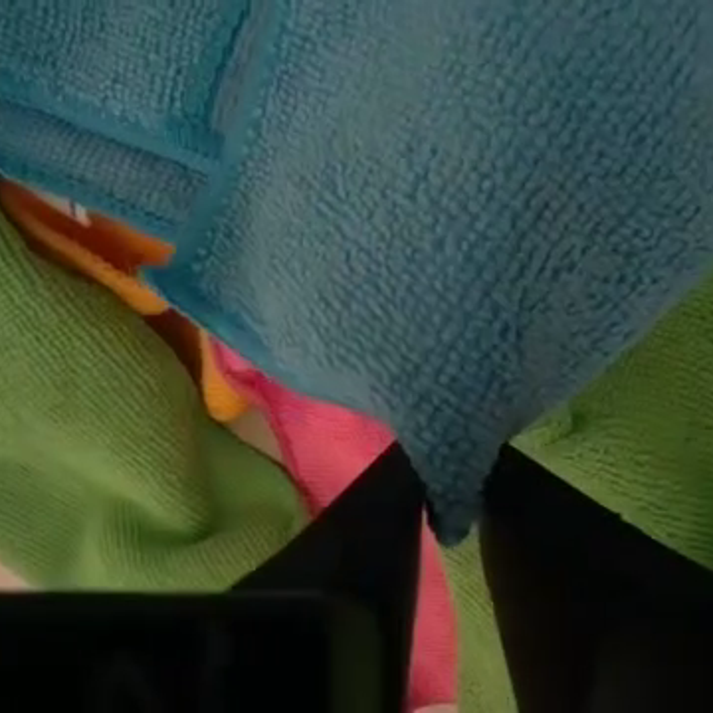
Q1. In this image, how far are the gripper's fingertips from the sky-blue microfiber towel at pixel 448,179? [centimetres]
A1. 5.0 centimetres in a straight line.

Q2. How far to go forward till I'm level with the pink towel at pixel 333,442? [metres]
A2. About 0.064 metres.

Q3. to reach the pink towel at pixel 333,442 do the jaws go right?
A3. No.

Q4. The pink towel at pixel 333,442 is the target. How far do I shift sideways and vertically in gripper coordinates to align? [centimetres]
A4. It's 3.0 centimetres to the left and 2.6 centimetres down.

